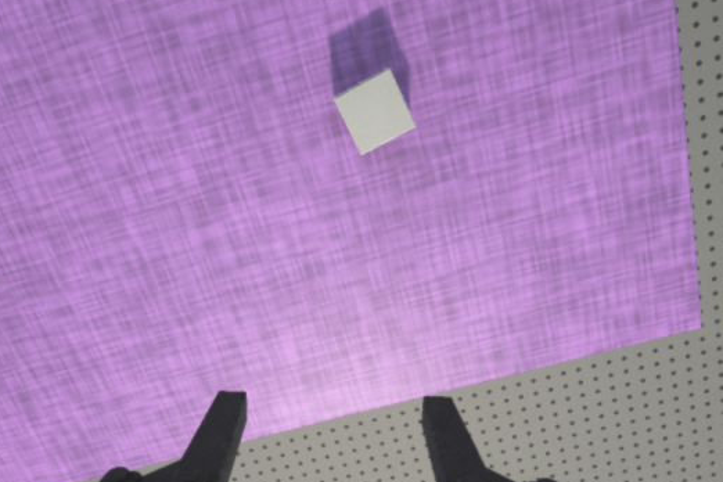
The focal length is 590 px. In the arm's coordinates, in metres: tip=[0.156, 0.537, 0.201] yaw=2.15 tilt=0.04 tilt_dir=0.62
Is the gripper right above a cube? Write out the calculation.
Cube: pixel (374, 111)
Where the gripper would land: (338, 224)
Gap right in the image ≈ 0.018 m
Gap up in the image ≈ 0.071 m
Image right, in the arm's axes = (cos(yaw), sin(yaw)) = (cos(2.15), sin(2.15)) = (-0.547, 0.837)
Image up, in the arm's axes = (-sin(yaw), cos(yaw)) = (-0.837, -0.547)
Move = gap right · image right + gap up · image up = 0.018 · (-0.547, 0.837) + 0.071 · (-0.837, -0.547) = (-0.069, -0.024) m
Goal = tip + move = (0.156, 0.537) + (-0.069, -0.024) = (0.087, 0.513) m
Distance to move = √((-0.069)² + (-0.024)²) = 0.073 m
Lined up (within 0.02 m)? 0.073 ≥ 0.02, so no
